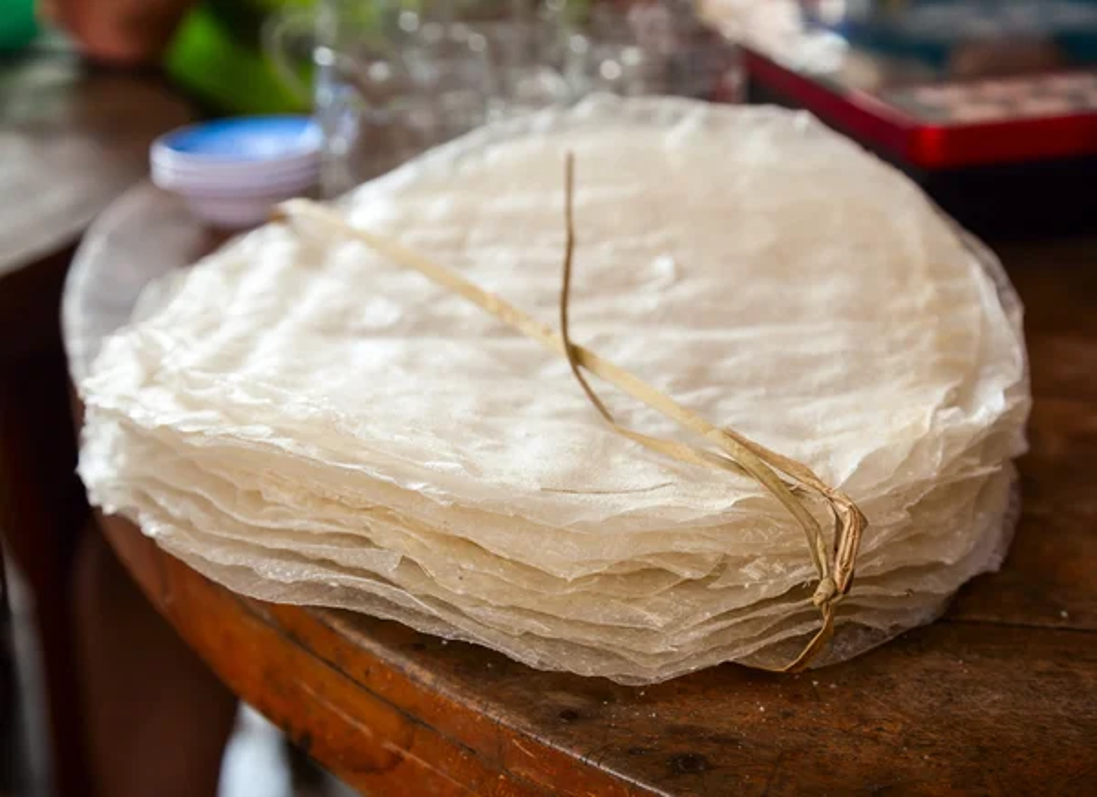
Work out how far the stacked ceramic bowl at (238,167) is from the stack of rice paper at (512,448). Roughly 349 mm in a straight line.
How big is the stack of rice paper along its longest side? around 282 mm
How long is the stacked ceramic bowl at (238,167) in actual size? Maybe 78 mm.
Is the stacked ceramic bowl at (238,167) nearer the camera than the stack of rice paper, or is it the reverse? Should be the stack of rice paper.
